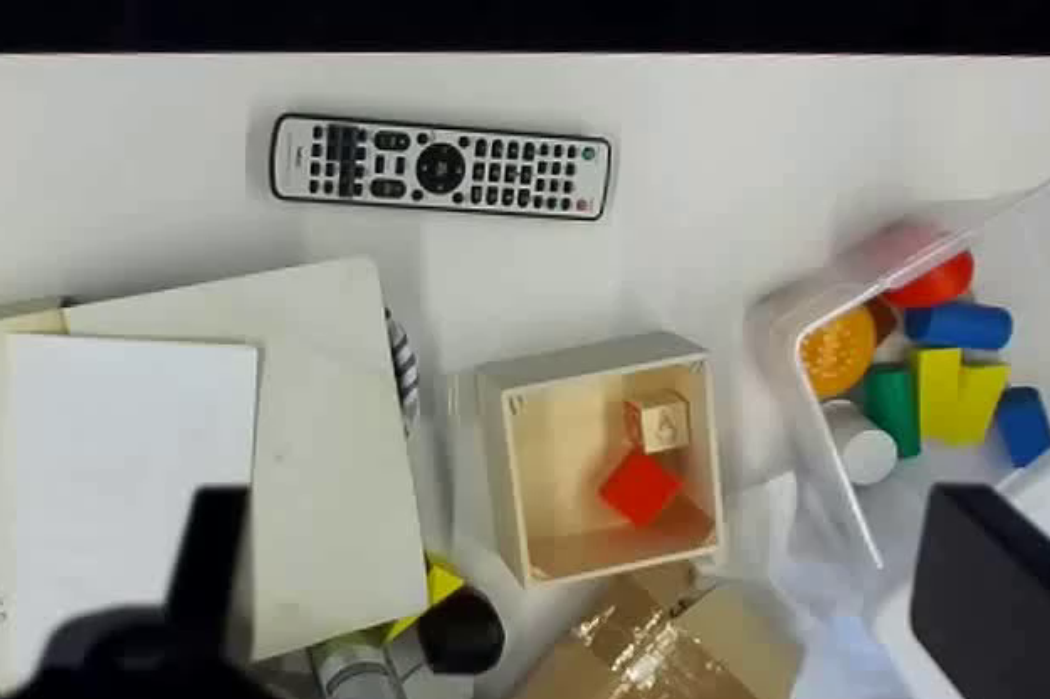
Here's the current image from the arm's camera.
how wide is the remote, more than 0.03 m? Answer in JSON.

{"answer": true}

So how long's the remote? Answer in metres. Answer in JSON.

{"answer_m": 0.205}

